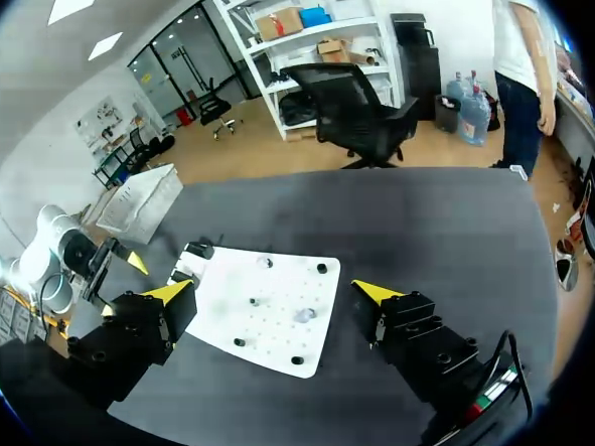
pixel of the board = (271, 317)
3D distance between pixel (259, 154) and pixel (139, 94) (mm) = 3730
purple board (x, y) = Not visible.
